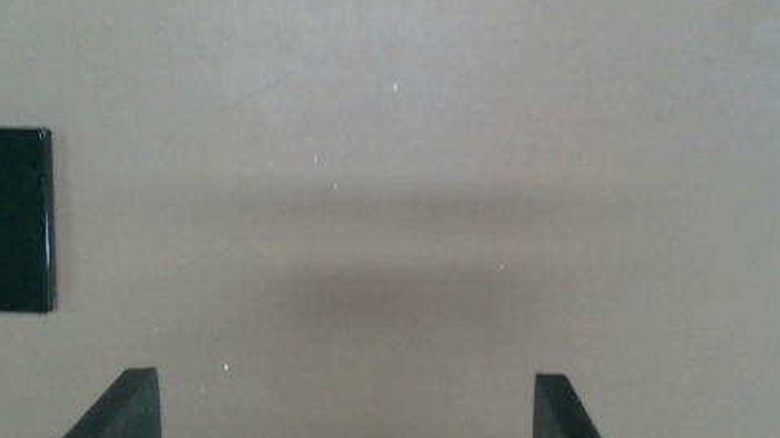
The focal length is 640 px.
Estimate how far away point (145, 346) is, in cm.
55.0
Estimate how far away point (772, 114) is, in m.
0.556
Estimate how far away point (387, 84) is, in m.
0.538
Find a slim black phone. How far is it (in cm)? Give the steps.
Pixel: (5, 162)
Opposite edges: (4, 129), (8, 311)
Span in the image = √((8 - 4)² + (311 - 129)²) = 182 px
Physical span ≈ 15.4 cm
Depth = focal length × physical span / span in the image = 640 × 15.4 / 182 = 54.2 cm
